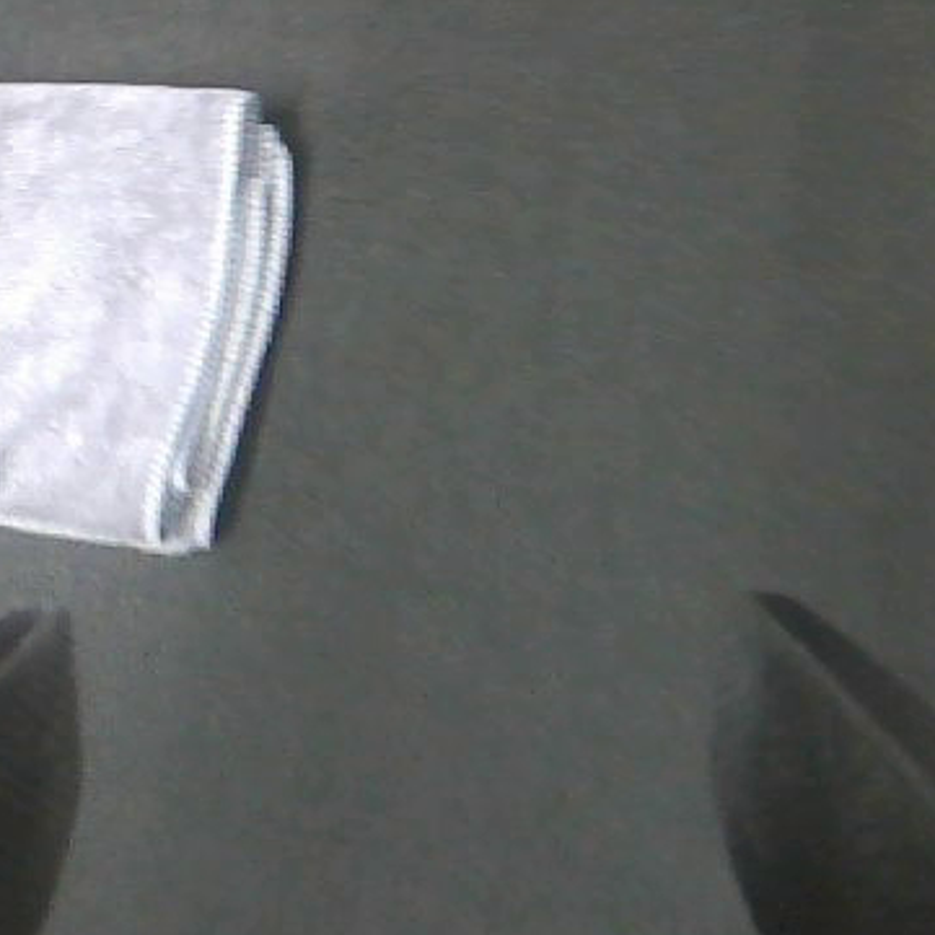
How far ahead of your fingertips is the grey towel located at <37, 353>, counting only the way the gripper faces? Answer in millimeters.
329 millimeters
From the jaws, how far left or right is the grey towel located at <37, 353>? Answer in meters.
Left 0.116 meters
